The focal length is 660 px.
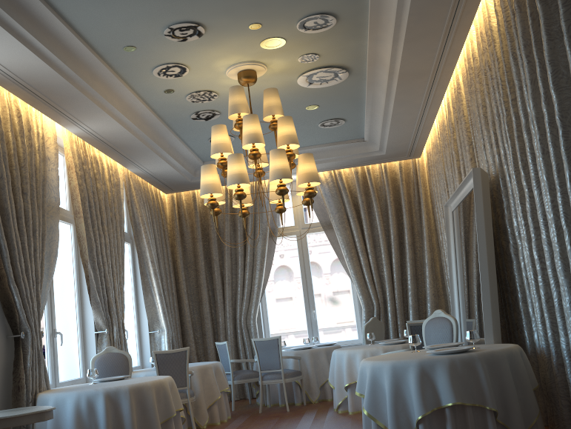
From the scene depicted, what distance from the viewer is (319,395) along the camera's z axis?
34.0 ft

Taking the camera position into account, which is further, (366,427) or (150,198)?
(150,198)

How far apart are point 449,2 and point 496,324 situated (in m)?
3.16

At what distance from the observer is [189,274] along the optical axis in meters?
12.8

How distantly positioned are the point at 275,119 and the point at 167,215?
5814mm

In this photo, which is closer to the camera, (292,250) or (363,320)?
(363,320)

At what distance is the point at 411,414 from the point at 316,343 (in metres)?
6.93

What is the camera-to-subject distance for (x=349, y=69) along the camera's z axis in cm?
834

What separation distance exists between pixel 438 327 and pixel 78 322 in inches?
190

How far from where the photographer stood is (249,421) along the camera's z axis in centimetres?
905

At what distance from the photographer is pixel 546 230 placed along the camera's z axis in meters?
5.67

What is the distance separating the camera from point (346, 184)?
12.6 meters

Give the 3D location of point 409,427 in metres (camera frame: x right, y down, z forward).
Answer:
(1.06, 1.82, 5.65)

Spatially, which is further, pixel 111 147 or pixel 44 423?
pixel 111 147

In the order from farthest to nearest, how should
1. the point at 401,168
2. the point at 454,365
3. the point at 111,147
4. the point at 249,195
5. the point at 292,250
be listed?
the point at 292,250, the point at 401,168, the point at 111,147, the point at 249,195, the point at 454,365

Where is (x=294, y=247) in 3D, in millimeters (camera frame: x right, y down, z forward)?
(257, 962, 19380)

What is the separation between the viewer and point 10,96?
7360 mm

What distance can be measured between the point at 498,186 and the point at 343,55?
2366mm

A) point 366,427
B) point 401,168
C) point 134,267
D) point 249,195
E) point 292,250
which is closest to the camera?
point 366,427

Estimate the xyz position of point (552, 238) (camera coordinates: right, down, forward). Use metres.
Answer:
(2.18, 0.20, 5.48)

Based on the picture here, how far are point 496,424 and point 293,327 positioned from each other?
44.5 ft

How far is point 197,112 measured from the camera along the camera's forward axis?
9198 millimetres

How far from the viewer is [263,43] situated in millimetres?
7251
